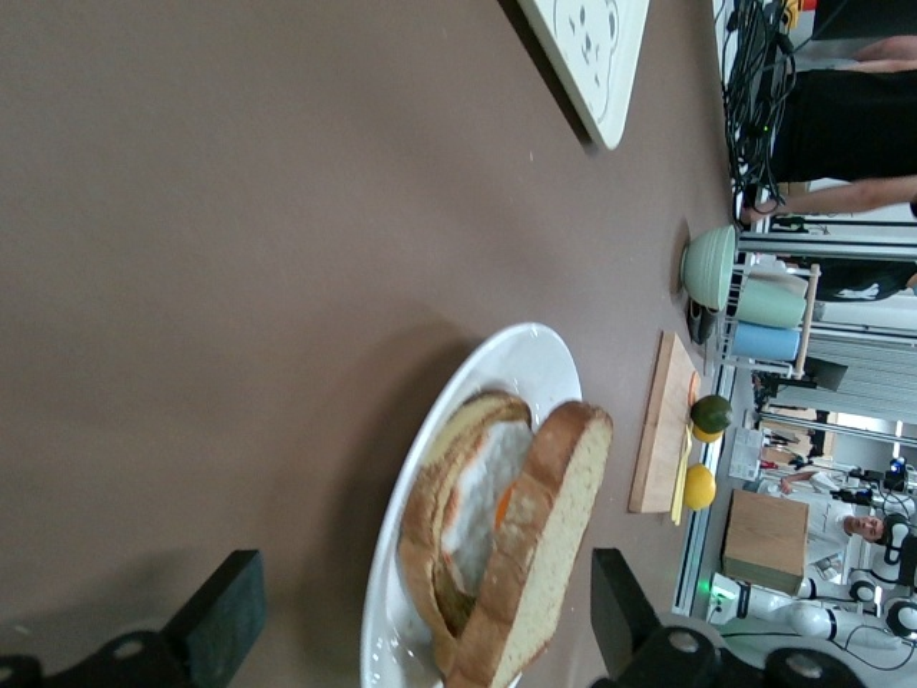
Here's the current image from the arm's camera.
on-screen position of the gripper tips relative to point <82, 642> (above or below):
above
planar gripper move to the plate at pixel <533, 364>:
5.0 centimeters to the right / 4.1 centimeters up
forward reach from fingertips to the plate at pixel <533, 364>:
15.4 centimeters
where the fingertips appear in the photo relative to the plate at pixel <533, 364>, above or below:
below
